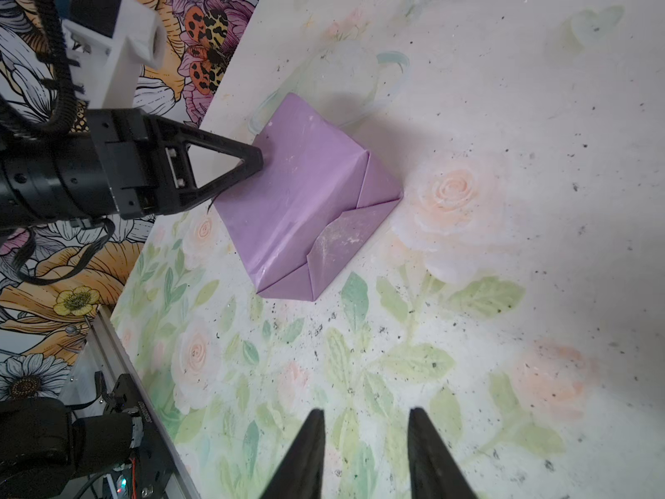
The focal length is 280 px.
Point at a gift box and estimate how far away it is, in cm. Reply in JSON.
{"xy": [302, 215], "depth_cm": 21.6}
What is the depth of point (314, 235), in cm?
22.7
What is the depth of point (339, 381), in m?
0.256
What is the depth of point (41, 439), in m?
0.282
